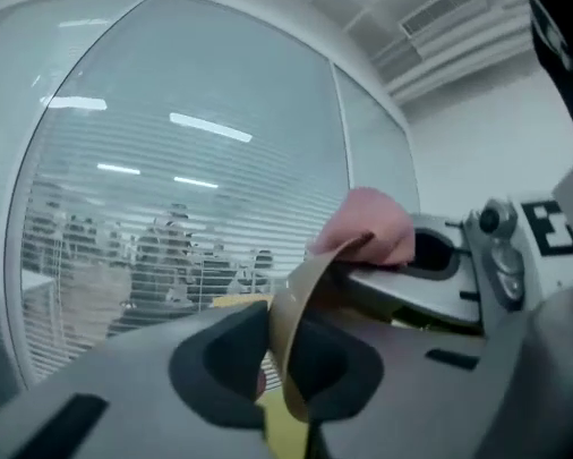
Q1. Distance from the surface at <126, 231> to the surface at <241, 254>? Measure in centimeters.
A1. Roughly 27.8 centimeters.

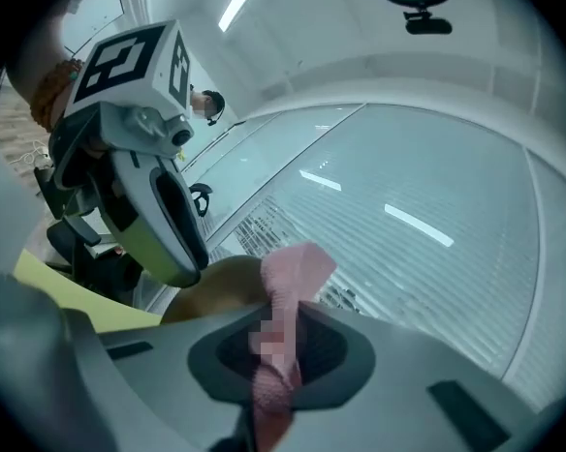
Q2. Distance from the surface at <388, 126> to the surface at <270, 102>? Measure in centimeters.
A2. Roughly 281.3 centimeters.

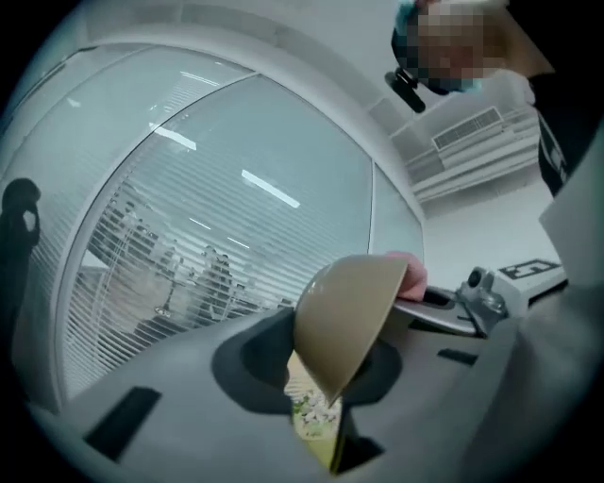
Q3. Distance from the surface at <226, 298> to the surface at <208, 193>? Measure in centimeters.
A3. Roughly 30.9 centimeters.

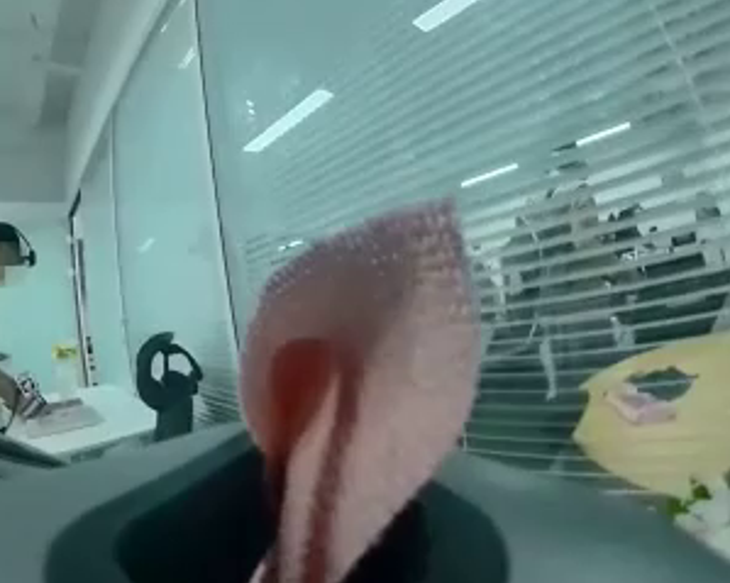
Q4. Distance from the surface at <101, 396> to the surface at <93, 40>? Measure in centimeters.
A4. Roughly 236.3 centimeters.

